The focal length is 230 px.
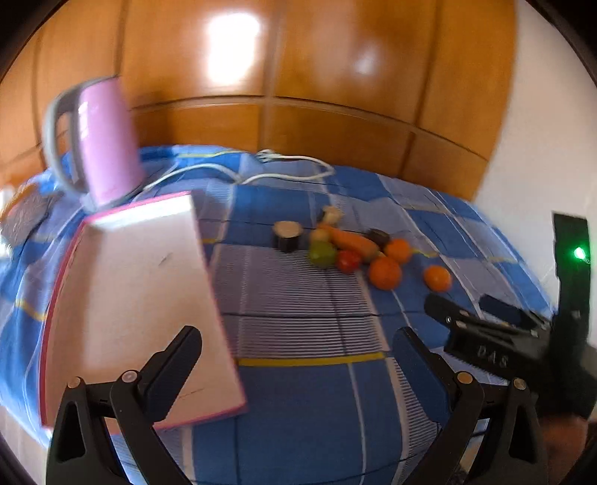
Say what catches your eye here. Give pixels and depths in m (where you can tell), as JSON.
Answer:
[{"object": "pink kettle", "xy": [101, 142]}, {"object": "silvery box", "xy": [22, 213]}, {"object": "pink-rimmed tray", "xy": [138, 284], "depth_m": 0.208}, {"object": "white cord", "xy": [292, 178]}]

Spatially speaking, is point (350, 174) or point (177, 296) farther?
point (350, 174)

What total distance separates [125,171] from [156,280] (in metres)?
0.25

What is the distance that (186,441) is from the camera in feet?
0.38

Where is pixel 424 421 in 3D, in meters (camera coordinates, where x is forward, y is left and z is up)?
(0.142, -0.114, -0.143)

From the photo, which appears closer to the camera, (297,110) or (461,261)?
(461,261)

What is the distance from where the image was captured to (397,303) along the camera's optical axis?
0.25m

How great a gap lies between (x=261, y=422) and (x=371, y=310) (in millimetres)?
158

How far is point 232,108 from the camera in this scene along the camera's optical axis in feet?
1.39

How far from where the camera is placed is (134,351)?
15.4 cm

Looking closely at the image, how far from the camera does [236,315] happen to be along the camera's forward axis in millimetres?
206

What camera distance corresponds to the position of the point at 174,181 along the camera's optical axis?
1.225 feet

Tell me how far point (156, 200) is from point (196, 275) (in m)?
0.16

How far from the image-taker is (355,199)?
0.42 m

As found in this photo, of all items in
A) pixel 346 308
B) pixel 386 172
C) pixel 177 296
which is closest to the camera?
pixel 177 296

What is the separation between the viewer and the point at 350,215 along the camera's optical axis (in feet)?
1.24

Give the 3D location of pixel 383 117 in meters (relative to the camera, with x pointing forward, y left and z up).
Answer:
(0.470, -0.221, 0.362)

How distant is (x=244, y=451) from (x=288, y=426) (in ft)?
0.13
